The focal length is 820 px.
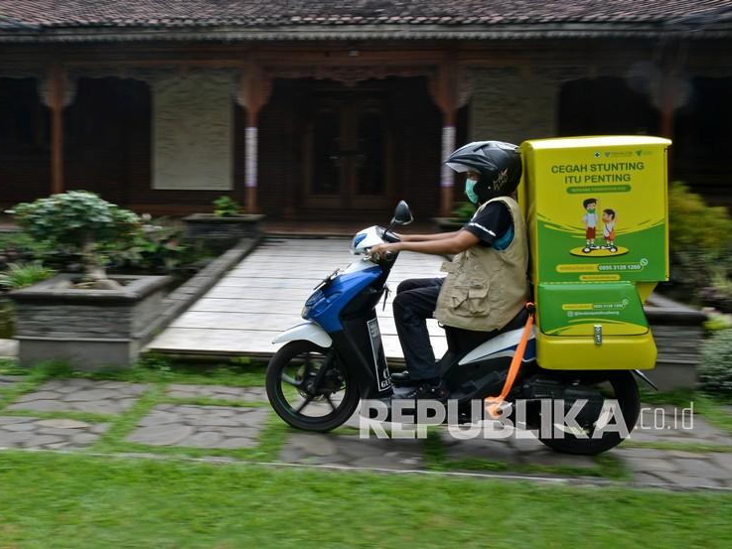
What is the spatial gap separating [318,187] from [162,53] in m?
3.74

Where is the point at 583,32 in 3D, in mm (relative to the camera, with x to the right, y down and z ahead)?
(3133, -3492, 11803)

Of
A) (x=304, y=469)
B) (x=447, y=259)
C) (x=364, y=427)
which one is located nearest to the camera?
(x=304, y=469)

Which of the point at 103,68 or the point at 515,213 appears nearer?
the point at 515,213

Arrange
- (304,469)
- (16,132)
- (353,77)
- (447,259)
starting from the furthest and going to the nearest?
(16,132) > (353,77) > (447,259) > (304,469)

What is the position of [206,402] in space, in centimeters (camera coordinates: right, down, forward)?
(-107, 86, 547)

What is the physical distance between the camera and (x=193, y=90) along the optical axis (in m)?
15.4

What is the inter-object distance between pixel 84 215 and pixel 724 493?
5.28 m

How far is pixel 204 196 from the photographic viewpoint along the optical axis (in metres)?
15.3

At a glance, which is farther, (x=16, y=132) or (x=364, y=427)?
(x=16, y=132)

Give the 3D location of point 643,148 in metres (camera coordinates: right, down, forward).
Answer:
(1.40, -0.64, 4.15)

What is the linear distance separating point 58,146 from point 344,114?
502cm

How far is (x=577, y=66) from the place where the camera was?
12672 millimetres

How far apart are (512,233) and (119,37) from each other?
993 centimetres

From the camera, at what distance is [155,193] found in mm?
15461

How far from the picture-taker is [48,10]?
13979 millimetres

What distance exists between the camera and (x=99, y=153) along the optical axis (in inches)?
616

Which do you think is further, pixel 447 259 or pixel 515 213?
pixel 447 259

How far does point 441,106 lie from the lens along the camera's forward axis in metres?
12.7

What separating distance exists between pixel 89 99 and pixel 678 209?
10961 mm

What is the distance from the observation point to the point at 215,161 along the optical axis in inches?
604

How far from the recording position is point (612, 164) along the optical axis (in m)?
4.19

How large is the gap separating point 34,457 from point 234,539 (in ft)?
5.10
